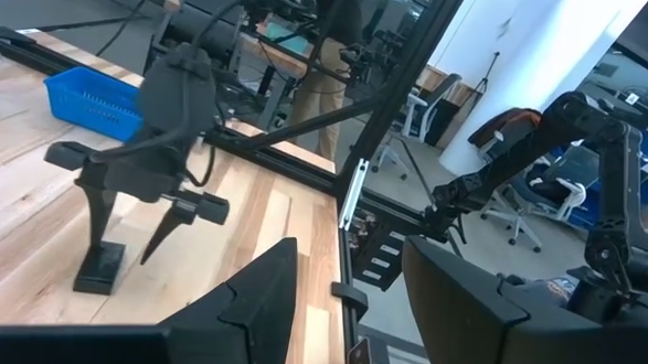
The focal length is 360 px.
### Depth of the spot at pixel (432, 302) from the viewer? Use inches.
approx. 3.3in

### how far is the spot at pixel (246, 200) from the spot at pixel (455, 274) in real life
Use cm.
approx. 59.1cm

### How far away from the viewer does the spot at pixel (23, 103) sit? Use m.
approx. 0.589m

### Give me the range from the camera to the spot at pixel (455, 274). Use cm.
approx. 7.7cm

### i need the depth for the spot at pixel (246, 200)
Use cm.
approx. 64.4cm

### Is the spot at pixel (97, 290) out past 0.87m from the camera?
nope

